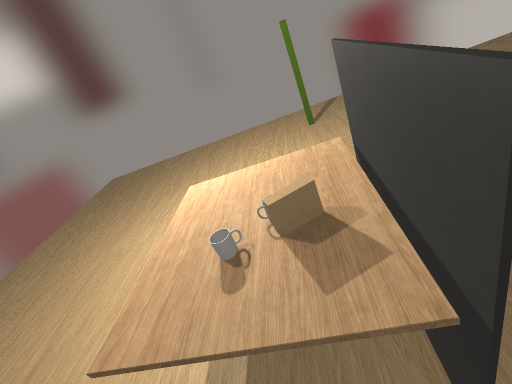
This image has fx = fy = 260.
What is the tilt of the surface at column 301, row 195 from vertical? 0 deg
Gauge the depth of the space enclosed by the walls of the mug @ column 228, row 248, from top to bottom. 9.4 cm
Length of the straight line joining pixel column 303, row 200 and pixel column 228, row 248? 35.8 cm
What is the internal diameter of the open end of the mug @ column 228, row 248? 8.6 cm
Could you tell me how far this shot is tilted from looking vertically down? 62 deg
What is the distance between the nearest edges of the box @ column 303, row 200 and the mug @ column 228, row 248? 13.9 cm
